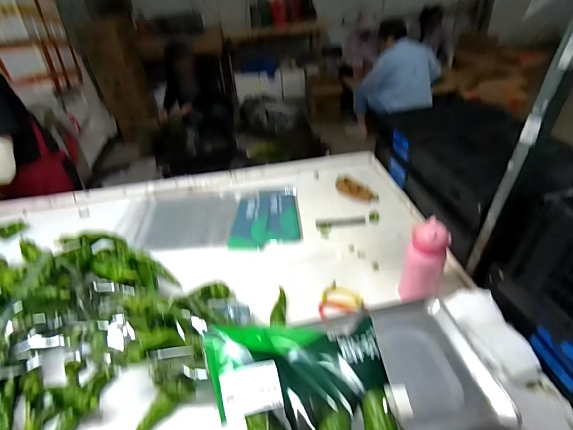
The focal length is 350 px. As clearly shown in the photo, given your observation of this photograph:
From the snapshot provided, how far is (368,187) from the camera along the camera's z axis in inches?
44.85

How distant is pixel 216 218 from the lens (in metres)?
1.058

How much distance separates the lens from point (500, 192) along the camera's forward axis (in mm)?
686

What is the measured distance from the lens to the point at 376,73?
254.1cm

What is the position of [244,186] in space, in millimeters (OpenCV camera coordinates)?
(-139, -95, 1171)

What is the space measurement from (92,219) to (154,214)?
0.622 feet

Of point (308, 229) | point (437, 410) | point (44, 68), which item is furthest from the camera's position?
point (44, 68)

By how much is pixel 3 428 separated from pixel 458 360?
74.6cm

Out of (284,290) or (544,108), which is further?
(284,290)

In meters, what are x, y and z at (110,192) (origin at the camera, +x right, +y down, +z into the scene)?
(-0.587, -0.074, 1.180)

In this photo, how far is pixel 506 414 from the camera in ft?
1.586

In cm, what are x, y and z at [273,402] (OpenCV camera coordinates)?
(-1.2, 17.8, 33.7)

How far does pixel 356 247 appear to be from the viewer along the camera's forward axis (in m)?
0.928

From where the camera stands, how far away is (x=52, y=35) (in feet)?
7.376

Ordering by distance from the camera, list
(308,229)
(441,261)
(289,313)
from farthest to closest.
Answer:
(308,229) > (289,313) > (441,261)

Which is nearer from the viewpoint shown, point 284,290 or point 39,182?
point 284,290

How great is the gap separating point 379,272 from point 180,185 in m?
0.715

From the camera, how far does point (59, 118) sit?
6.725ft

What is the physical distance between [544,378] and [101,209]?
1.201 meters

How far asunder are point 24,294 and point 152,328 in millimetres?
264

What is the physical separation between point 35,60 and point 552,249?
2.619 meters

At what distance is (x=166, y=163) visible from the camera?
7.989 feet
